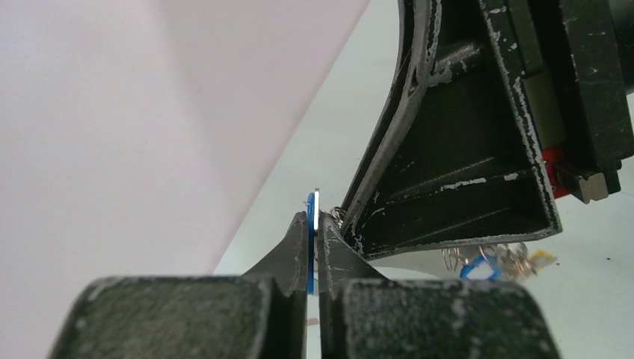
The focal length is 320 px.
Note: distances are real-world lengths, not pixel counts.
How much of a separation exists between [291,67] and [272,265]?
69.7 centimetres

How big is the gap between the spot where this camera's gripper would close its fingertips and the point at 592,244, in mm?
314

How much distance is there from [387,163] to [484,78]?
4.2 cm

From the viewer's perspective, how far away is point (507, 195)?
0.117m

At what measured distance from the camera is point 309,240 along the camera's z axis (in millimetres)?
109

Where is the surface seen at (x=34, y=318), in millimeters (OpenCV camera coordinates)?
(-496, 241, 555)

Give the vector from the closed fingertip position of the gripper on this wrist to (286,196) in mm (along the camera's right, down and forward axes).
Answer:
(-66, 15, 518)

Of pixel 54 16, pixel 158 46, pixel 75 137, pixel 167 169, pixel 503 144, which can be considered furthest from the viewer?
pixel 167 169

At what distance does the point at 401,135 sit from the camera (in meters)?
0.113

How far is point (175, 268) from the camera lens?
67.9 cm

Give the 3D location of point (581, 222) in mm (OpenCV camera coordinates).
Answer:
(265, 43, 322)

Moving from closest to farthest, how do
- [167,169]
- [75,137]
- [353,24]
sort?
[75,137] < [167,169] < [353,24]

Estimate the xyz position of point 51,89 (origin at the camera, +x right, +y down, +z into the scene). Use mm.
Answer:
(-416, -140, 494)

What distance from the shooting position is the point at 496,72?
95 mm

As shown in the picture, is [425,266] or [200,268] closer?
[425,266]

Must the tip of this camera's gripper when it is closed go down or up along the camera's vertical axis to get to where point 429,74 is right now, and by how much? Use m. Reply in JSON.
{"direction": "up", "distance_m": 0.051}

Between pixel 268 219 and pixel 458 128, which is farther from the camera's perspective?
pixel 268 219

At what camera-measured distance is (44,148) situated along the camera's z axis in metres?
0.506

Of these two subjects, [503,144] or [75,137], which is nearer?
[503,144]

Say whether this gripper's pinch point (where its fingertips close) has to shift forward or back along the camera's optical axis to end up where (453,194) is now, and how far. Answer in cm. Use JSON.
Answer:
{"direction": "back", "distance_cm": 2.8}

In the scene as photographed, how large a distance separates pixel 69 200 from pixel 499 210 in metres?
0.649

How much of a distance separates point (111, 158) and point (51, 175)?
8.7 centimetres

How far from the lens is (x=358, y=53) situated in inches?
28.45

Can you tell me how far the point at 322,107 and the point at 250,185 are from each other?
0.241 meters

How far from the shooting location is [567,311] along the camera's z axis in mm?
300

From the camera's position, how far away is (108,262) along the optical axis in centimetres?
60.1

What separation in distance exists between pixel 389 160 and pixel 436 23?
0.156ft
